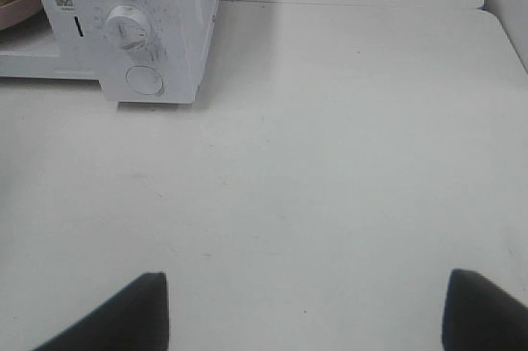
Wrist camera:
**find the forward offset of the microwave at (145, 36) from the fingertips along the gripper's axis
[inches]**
13.8 inches

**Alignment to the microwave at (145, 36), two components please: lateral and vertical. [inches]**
Left 5.4 inches / up 1.5 inches

